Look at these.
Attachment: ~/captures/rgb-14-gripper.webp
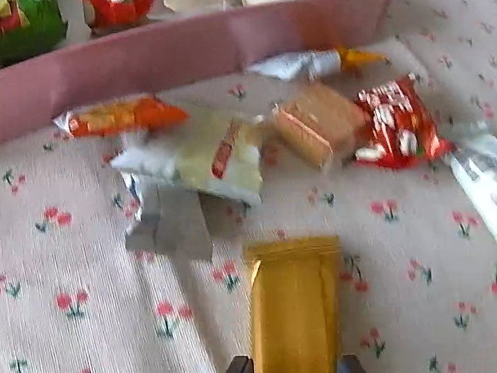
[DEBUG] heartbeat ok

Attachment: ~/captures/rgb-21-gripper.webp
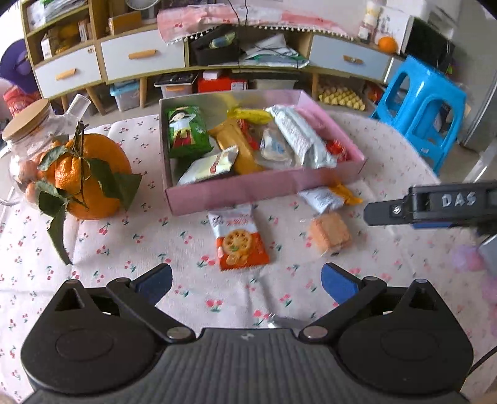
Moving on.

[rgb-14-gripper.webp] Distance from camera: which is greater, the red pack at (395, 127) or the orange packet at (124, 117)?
The red pack
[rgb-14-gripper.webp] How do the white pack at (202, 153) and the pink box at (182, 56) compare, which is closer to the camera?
The white pack
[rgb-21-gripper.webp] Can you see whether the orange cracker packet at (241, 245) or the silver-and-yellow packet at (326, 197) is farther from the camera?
The silver-and-yellow packet
